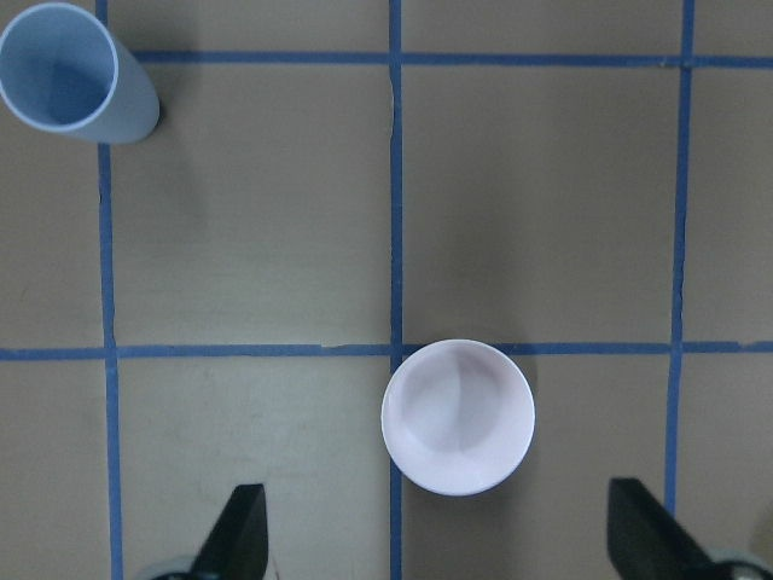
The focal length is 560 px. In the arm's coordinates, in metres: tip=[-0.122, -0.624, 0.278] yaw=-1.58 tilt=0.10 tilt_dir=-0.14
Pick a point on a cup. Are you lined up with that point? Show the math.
Cup: at (457, 410)
Spot straight below the gripper: (404, 362)
Offset right in the image ≈ 0.044 m
Offset up in the image ≈ -0.046 m
Image right, in the arm's axes = (cos(yaw), sin(yaw)) = (cos(-1.58), sin(-1.58)) = (-0.009, -1.000)
Image up, in the arm's axes = (-sin(yaw), cos(yaw)) = (1.000, -0.009)
Move = offset right * image right + offset up * image up = 0.044 * (-0.009, -1.000) + (-0.046) * (1.000, -0.009) = (-0.046, -0.044) m
Goal = tip + move = (-0.122, -0.624) + (-0.046, -0.044) = (-0.168, -0.668) m
Length of the move = sqrt((-0.046)^2 + (-0.044)^2) = 0.064 m
Lined up (within 0.02 m)? 0.064 >= 0.02, so no
